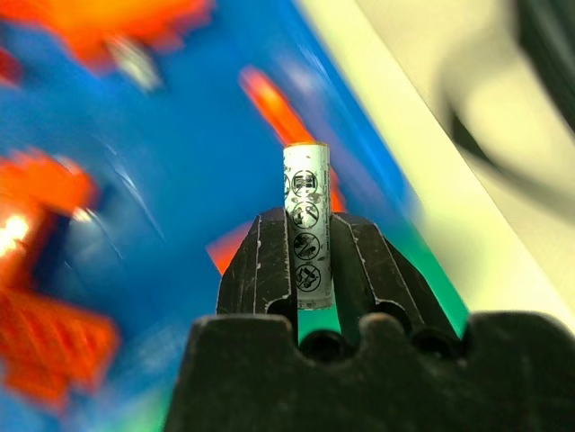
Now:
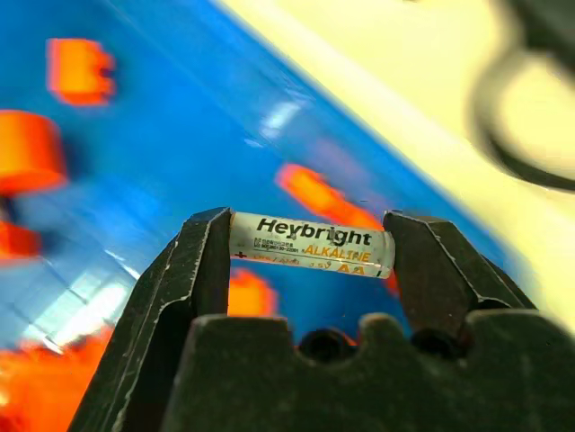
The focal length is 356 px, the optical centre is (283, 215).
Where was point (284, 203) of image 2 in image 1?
[232, 100]
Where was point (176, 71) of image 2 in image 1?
out of view
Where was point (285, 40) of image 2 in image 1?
out of view
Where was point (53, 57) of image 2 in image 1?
out of view
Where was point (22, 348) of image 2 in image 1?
out of view
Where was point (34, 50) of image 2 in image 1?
out of view
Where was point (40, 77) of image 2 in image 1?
out of view
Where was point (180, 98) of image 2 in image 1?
out of view
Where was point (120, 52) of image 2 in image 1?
out of view
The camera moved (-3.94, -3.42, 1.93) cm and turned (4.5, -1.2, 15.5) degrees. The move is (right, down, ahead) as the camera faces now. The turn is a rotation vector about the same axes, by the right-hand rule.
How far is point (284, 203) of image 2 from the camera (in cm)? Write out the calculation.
Same point in image 1: (232, 100)
Lens distortion: small
With the camera's turn undone = (232, 100) rotated by (-4.5, 1.2, -15.5) degrees = (216, 146)
Shift in x = 216 - 284 = -68 px
Pixels from centre = 216 - 283 = -67 px
Depth = (focal length * move right - pixels from centre * move ahead) / shift = (356 * (-3.94) - (-67) * 1.93) / (-68) = (-1402.64 - (-129.31)) / (-68) = -1273.33 / (-68) = 18.7 cm
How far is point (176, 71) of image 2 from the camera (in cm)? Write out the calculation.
Same point in image 1: out of view, so can't triangulate
Depth by eye ~ 19.9 cm
